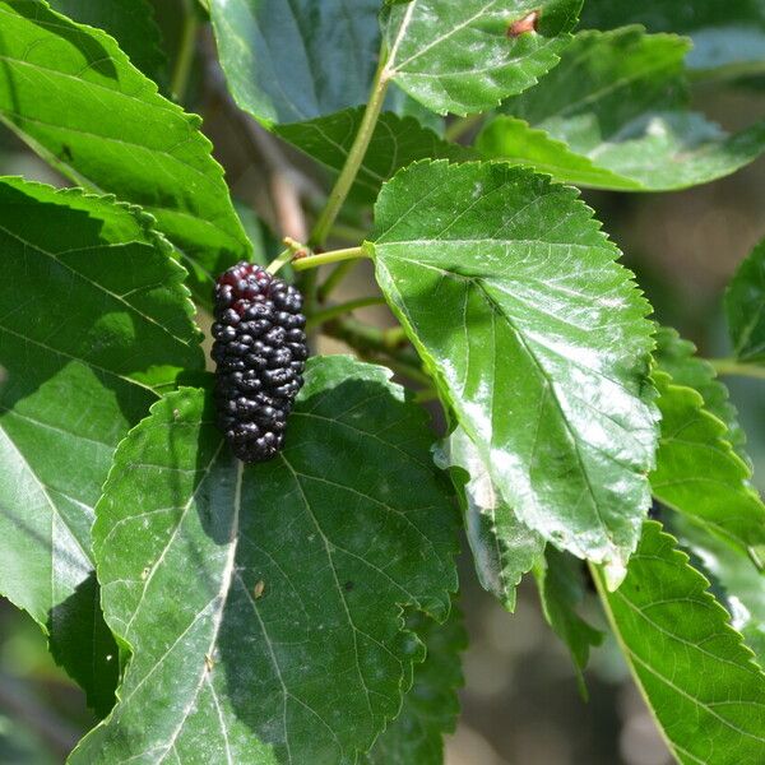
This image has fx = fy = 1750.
Question: What is the length of the ripe mulberry fruit at its widest or tallest, whichever is longer? In m, please. Round it. Number only.
Answer: 0.03

Question: Across, is the ripe mulberry fruit bigger than 0.03 meters? Answer yes or no.
Answer: no

Question: Find the distance between the ripe mulberry fruit and the camera. In m, please. Round it. Number only.
Answer: 0.24

